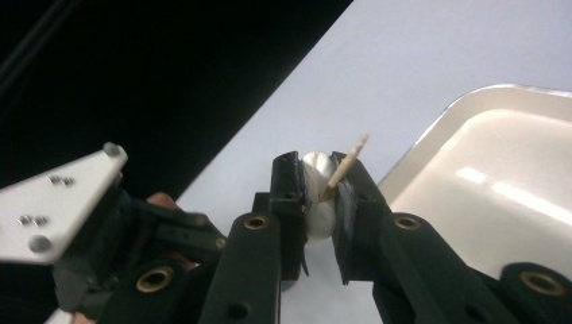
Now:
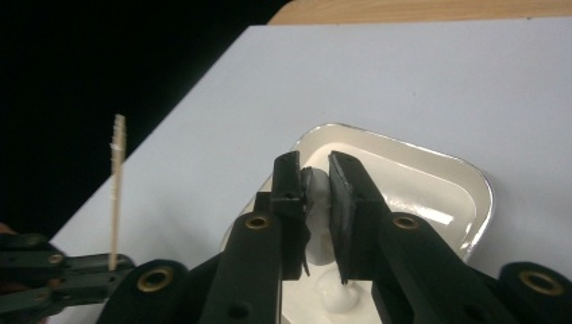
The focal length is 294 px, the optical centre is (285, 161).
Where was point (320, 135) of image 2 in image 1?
[473, 102]
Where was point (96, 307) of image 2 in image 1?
hidden
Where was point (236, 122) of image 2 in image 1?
[357, 90]
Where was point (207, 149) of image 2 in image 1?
[324, 119]
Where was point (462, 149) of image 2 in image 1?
out of view
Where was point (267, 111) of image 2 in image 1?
[396, 77]
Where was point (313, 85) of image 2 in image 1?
[457, 44]
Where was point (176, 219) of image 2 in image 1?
hidden
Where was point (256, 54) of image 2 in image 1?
[376, 17]
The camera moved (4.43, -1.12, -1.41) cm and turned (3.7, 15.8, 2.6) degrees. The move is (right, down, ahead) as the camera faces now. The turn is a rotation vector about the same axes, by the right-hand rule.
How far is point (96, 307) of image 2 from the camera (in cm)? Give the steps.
Match in image 1: hidden, so can't triangulate
Estimated depth ≈ 29.4 cm
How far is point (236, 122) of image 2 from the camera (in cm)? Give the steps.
Match in image 1: (357, 90)
Lens distortion: small
Corrected for the turn = (357, 90) rotated by (-3.7, -15.8, -2.6) degrees = (271, 110)
Disparity in x = 271 - 236 = 35 px
Pixels from centre = 271 - 285 = -14 px
Depth = (focal length · move right - pixels from centre · move ahead) / disparity = (294 · 4.43 - (-14) · (-1.41)) / 35 = (1302.42 - 19.74) / 35 = 1282.68 / 35 = 36.6 cm
